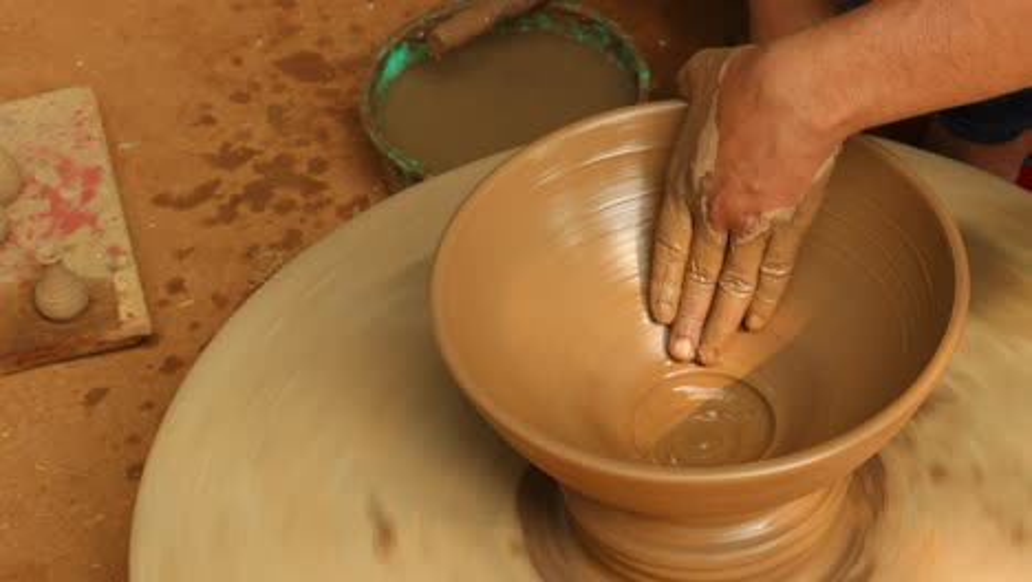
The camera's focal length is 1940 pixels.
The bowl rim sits 3.5ft from the camera.
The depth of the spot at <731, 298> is 4.3ft.
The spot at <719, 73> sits 4.2ft from the camera.
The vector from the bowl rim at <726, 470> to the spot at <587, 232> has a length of 1.0ft.
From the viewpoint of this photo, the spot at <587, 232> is 4.3ft away.
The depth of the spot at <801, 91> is 4.0ft.
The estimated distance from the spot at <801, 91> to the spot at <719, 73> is 0.2ft.
